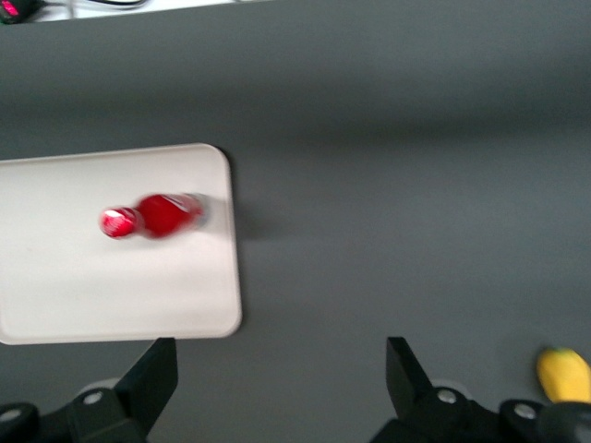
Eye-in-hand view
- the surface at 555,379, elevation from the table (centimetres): 3.5
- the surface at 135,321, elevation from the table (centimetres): 0.0
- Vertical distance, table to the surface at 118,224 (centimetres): 16.9
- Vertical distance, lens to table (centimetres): 47.9
